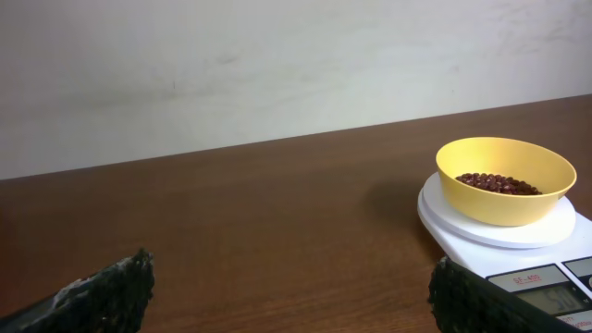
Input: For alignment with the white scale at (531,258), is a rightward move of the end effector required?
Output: Yes.
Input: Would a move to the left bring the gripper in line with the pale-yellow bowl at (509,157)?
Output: No.
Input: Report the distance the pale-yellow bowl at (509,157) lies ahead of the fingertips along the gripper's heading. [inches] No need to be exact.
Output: The pale-yellow bowl at (509,157): 10 inches.
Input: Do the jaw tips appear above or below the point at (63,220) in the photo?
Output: In the photo, the jaw tips are below the point at (63,220).
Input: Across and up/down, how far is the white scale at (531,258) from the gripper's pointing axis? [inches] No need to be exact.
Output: Move 8 inches right and 5 inches down.
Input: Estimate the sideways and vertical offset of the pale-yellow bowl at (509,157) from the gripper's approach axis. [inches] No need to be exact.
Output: Move 10 inches right and 3 inches down.
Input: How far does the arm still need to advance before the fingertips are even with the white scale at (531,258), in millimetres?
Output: 137 millimetres forward.
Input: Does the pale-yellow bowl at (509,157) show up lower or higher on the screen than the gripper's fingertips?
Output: The pale-yellow bowl at (509,157) is higher in the image.
